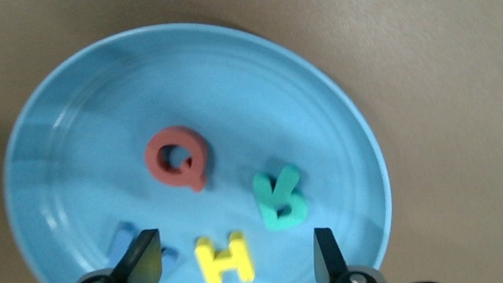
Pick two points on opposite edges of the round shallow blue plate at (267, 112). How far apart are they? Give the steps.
Real size: about 18.9 cm
Edges: (5, 176), (387, 176)
Size in pixels = 387 - 5 = 382 px
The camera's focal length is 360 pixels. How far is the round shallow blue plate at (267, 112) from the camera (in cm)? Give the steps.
Distance = focal length * real size / size in pixels = 360 * 18.9 / 382 = 17.8 cm
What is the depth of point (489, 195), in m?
0.194
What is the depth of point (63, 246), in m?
0.203
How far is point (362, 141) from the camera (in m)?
0.172
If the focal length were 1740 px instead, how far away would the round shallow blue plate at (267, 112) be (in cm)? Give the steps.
Distance = focal length * real size / size in pixels = 1740 * 18.9 / 382 = 86.1 cm
